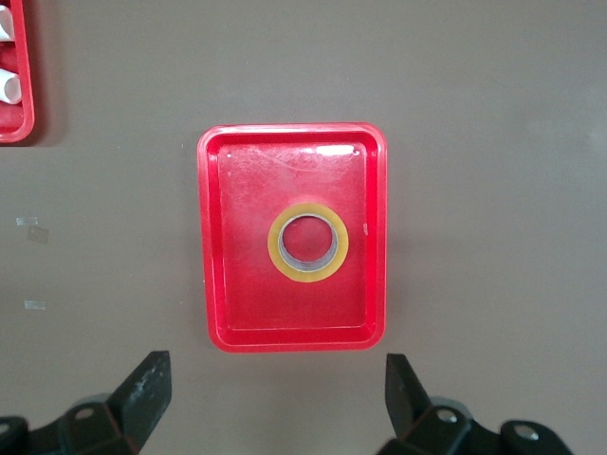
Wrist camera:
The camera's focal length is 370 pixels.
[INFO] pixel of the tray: (218, 191)
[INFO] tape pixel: (307, 240)
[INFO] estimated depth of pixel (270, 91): 533 mm
